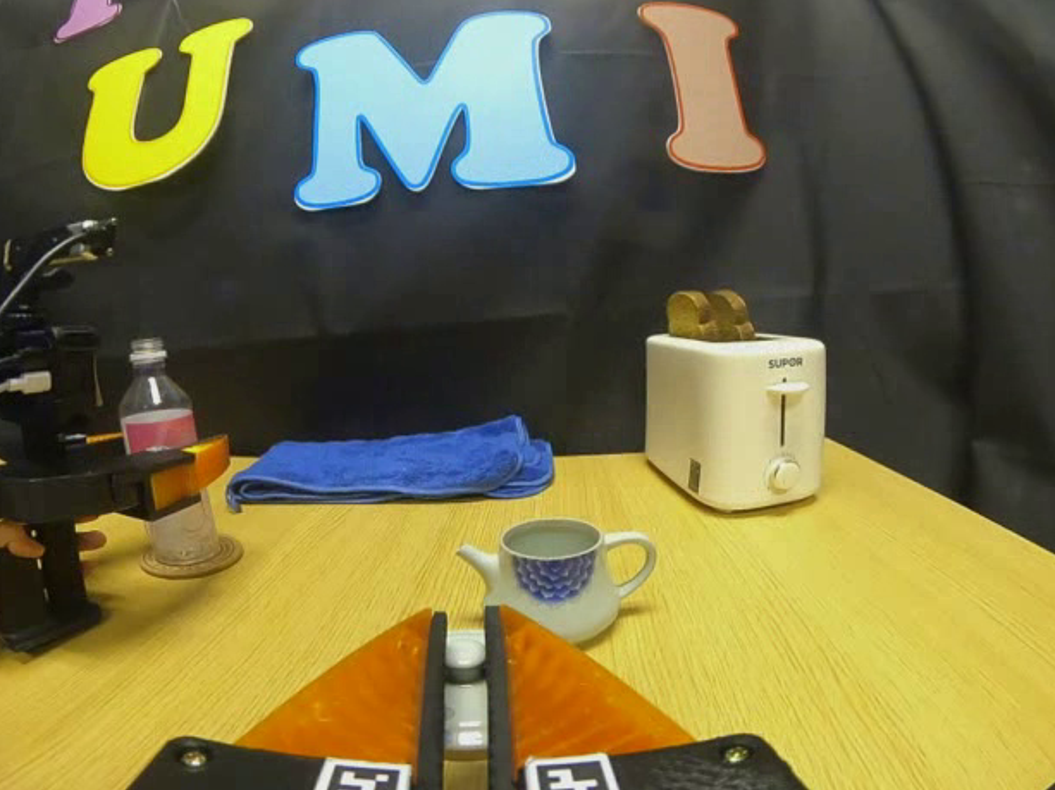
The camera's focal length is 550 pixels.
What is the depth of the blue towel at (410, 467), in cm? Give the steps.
Physical size ≈ 36.6 cm
Edges: (228, 487), (551, 453)
Size in the image = √((551 - 228)² + (487 - 453)²) = 325 px
Depth = focal length · physical size / size in the image = 550 · 36.6 / 325 = 61.9 cm
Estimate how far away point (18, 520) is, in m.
0.214
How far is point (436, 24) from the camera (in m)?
0.615
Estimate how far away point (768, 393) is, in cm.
41.0
